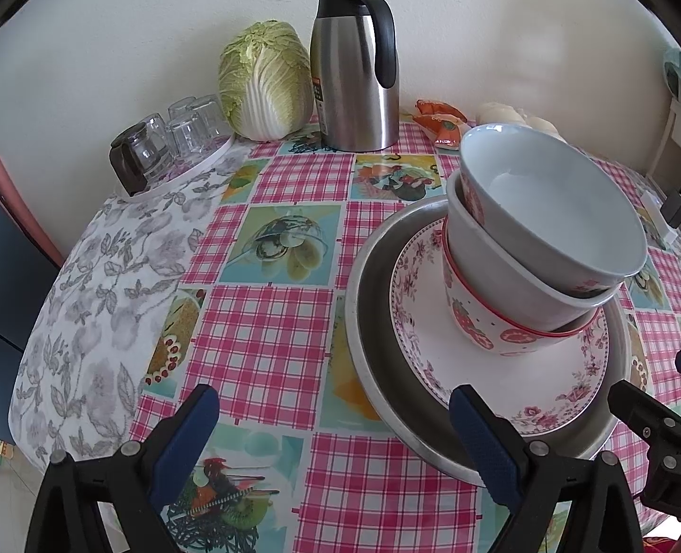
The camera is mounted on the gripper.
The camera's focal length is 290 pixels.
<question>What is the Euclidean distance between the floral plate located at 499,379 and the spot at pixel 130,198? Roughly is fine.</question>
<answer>579 mm.</answer>
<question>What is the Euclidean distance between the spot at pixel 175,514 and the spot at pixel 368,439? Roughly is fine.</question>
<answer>168 mm.</answer>
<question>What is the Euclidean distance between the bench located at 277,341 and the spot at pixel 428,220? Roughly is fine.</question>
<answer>162 mm.</answer>
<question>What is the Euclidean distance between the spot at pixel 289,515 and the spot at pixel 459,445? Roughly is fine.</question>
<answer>125 mm.</answer>
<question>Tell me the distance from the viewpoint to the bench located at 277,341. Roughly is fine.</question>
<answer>237 mm.</answer>
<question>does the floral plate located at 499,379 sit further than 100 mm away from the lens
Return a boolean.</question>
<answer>True</answer>
